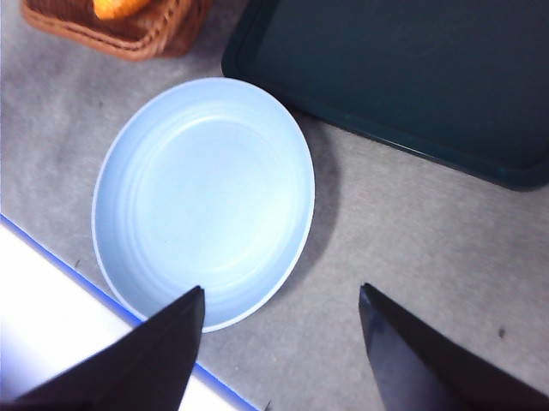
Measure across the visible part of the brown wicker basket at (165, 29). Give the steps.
True size: about 14.0 cm
Opposite edges: (43, 30), (198, 30)
Size in the image = 198 - 43 = 155 px
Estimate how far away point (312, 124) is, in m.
0.303
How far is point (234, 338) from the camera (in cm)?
29.4
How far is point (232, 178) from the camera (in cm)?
31.9
